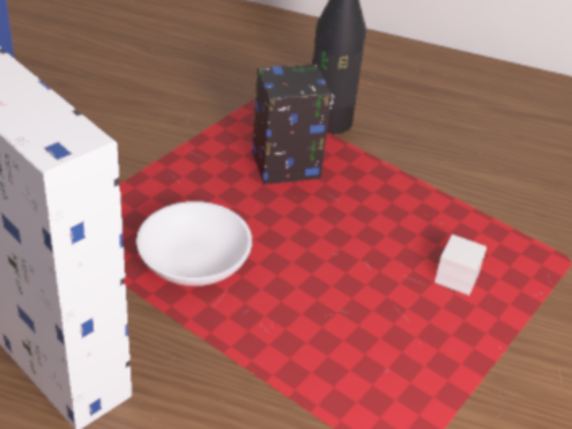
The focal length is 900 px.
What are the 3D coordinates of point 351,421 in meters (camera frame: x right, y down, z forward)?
(0.059, 0.185, 0.812)

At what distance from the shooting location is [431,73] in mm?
1257

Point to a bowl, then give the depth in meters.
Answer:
(194,242), 0.962 meters

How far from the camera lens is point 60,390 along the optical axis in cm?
77.2

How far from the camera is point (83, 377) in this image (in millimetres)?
752

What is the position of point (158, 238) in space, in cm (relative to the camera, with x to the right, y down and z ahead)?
(-13.3, 2.4, 95.2)

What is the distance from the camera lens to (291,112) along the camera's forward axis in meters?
0.987

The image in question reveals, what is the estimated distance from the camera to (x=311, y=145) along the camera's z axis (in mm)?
1025

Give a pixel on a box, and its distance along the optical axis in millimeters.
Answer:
[26, 216], 657 millimeters

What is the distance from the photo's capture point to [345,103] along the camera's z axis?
110.3 cm

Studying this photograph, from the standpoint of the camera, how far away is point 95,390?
0.773 m

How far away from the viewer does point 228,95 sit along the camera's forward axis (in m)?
1.181

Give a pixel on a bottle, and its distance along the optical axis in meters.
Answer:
[342,39], 1.040 meters
